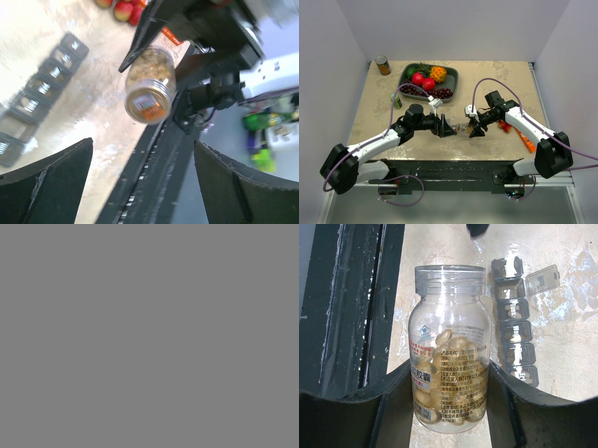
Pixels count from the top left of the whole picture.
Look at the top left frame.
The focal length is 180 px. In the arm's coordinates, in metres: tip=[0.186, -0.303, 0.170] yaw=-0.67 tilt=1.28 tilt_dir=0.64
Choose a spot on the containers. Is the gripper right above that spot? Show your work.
Containers: pixel (42, 88)
Going straight down, the gripper lands at: (71, 157)
Gap right in the picture ≈ -0.058 m
Gap up in the picture ≈ 0.079 m
Picture right, in the arm's axes = (cos(yaw), sin(yaw)) = (cos(-0.67), sin(-0.67)) = (0.784, -0.621)
Picture up, in the arm's axes = (-sin(yaw), cos(yaw)) = (0.621, 0.784)
Move = gap right × picture right + gap up × picture up = -0.058 × (0.784, -0.621) + 0.079 × (0.621, 0.784) = (0.004, 0.098) m
Goal = tip + move = (0.186, -0.303) + (0.004, 0.098) = (0.190, -0.205) m
Distance to move = √(0.004² + 0.098²) = 0.098 m
Lined up (within 0.02 m)? 0.098 ≥ 0.02, so no
